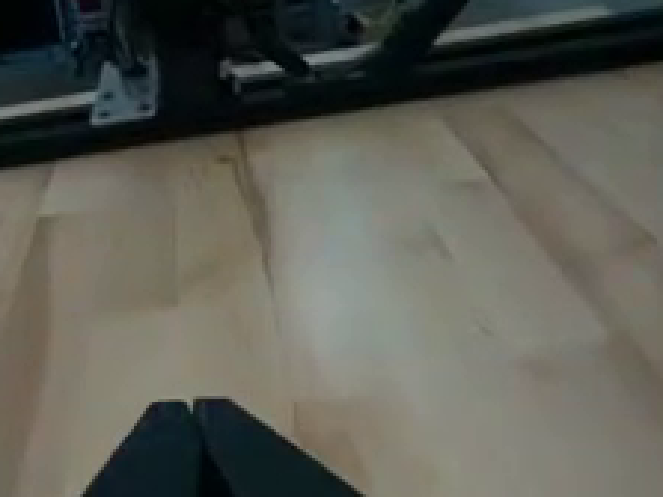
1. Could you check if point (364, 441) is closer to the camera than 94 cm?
Yep.
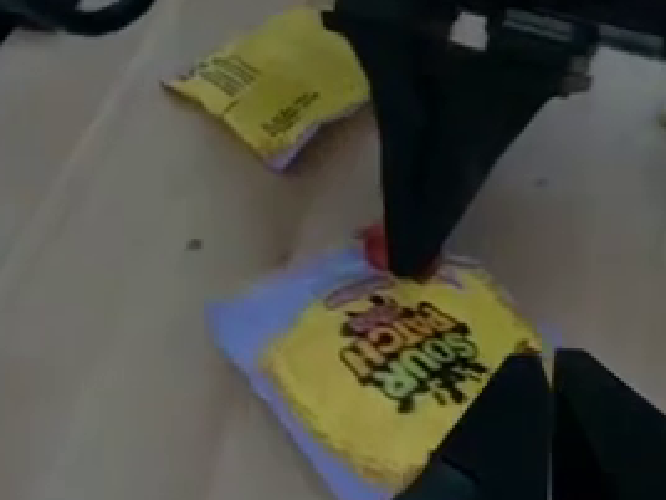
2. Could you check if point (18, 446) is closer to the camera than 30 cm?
Yep.
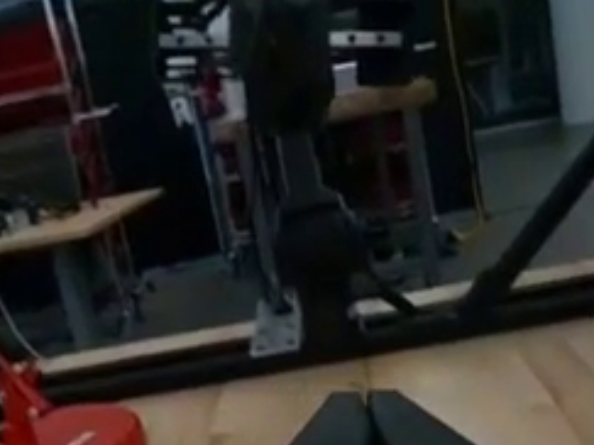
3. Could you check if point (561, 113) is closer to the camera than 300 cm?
Nope.
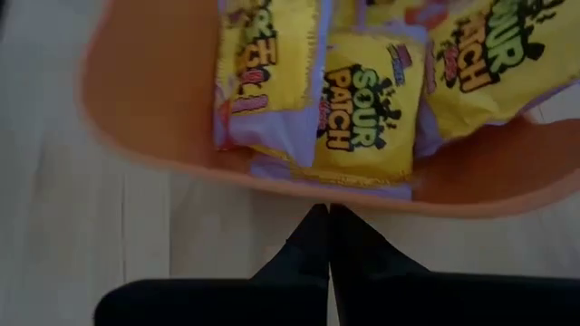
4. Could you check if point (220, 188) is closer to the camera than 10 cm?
Nope.
